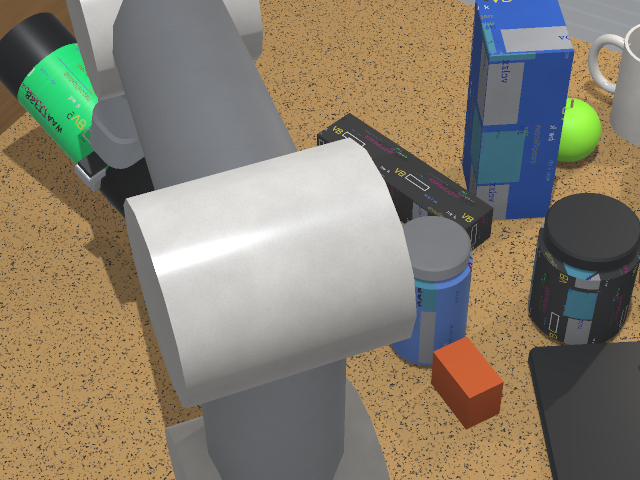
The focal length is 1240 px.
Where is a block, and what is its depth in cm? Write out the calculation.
Position in the image: (466, 382)
Opposite edges: (441, 348), (492, 416)
Span in the image = √((492 − 441)² + (416 − 348)²) = 85 px
Physical span ≈ 6.8 cm
Depth = focal length × physical span / span in the image = 1240 × 6.8 / 85 = 99.2 cm
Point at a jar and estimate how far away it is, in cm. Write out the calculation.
Position in the image: (584, 268)
Opposite edges: (574, 344), (597, 194)
Span in the image = √((597 − 574)² + (344 − 194)²) = 152 px
Physical span ≈ 12.6 cm
Depth = focal length × physical span / span in the image = 1240 × 12.6 / 152 = 102.8 cm
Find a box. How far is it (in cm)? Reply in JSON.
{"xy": [516, 104], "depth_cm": 104.4}
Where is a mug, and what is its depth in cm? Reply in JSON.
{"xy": [626, 84], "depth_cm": 117.9}
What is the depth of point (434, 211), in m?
1.102
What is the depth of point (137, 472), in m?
0.969
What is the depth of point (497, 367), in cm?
103.1
